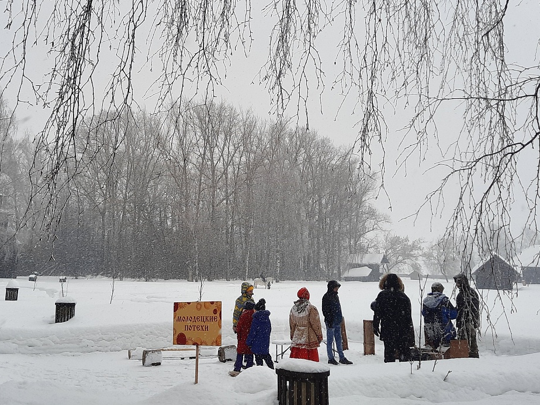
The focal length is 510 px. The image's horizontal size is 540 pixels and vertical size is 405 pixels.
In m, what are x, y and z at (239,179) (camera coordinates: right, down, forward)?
(-1.82, -1.35, 29.62)

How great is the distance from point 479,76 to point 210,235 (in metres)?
30.6

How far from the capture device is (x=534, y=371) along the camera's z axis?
24.1 feet

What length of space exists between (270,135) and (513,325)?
1217 cm

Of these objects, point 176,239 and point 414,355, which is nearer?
point 414,355

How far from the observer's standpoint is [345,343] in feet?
34.8

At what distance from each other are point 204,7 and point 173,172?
1.00 meters

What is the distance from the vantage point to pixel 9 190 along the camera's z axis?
3439 cm

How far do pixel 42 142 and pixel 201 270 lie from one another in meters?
31.9

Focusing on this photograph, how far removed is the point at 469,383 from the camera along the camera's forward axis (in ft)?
22.3

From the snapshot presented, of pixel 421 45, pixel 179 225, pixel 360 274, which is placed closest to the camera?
pixel 421 45

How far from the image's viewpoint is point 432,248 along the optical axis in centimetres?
344

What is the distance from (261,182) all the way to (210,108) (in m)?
27.4

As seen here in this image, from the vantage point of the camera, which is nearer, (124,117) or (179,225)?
(124,117)

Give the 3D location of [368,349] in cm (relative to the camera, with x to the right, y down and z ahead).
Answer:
(194, 294, 1092)

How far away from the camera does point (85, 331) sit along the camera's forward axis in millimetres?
11542

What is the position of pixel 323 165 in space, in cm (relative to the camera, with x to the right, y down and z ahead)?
(58, -42, 573)

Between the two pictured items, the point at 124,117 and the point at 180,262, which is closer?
the point at 124,117

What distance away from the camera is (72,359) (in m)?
10.1

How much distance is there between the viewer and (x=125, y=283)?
92.0 ft

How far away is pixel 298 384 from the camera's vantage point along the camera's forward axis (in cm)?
511

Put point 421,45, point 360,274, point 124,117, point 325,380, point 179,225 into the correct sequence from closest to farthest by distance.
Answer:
point 124,117
point 421,45
point 325,380
point 179,225
point 360,274

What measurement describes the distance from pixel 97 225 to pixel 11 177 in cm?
691
